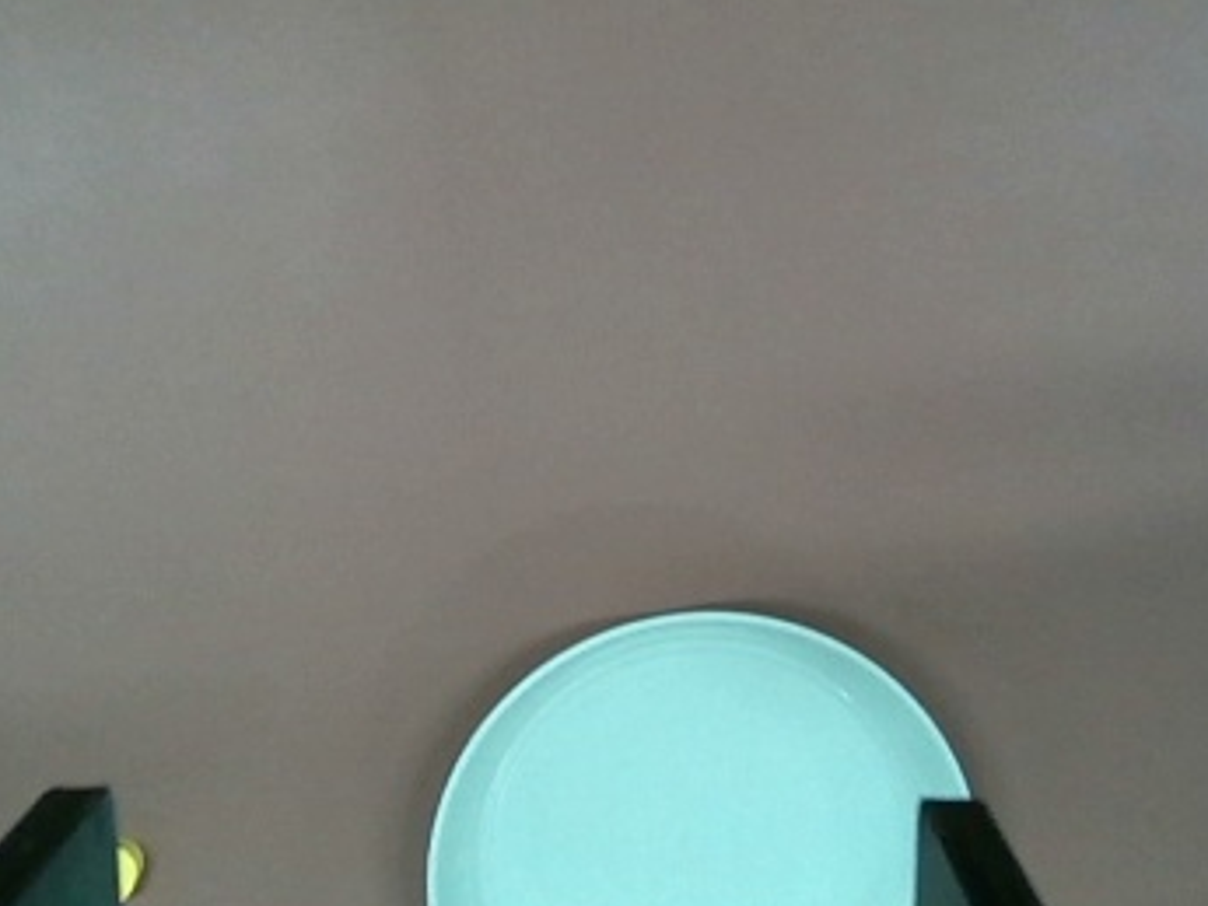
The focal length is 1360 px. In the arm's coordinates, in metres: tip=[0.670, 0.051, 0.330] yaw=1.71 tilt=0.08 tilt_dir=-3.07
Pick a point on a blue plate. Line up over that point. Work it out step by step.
Blue plate: at (674, 816)
Going straight down, the gripper lands at: (574, 465)
Offset right in the image ≈ 0.034 m
Offset up in the image ≈ -0.131 m
Image right, in the arm's axes = (cos(yaw), sin(yaw)) = (cos(1.71), sin(1.71)) = (-0.139, 0.990)
Image up, in the arm's axes = (-sin(yaw), cos(yaw)) = (-0.990, -0.139)
Move = offset right × image right + offset up × image up = 0.034 × (-0.139, 0.990) + (-0.131) × (-0.990, -0.139) = (0.125, 0.052) m
Goal = tip + move = (0.670, 0.051) + (0.125, 0.052) = (0.795, 0.103) m
Length of the move = √(0.125² + 0.052²) = 0.135 m
Lined up before the move (within 0.02 m)? 0.135 ≥ 0.02, so no
